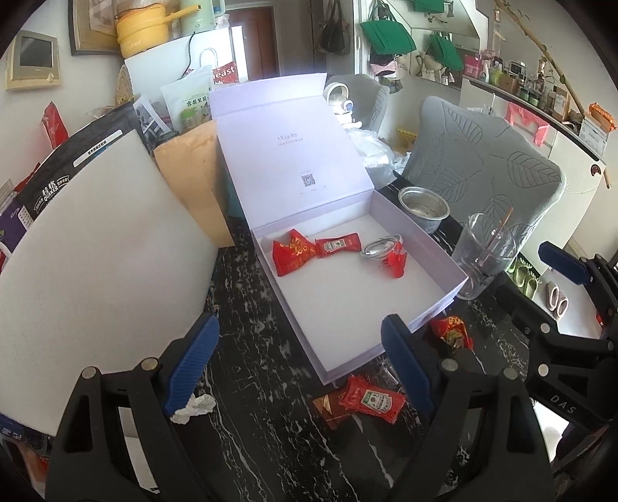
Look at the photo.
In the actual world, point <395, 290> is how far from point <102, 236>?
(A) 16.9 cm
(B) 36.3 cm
B
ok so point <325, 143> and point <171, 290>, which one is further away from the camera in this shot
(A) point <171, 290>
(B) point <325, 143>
B
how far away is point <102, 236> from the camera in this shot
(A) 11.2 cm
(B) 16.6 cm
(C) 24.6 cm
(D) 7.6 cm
B
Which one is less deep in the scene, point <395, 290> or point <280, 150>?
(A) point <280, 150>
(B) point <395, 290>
B
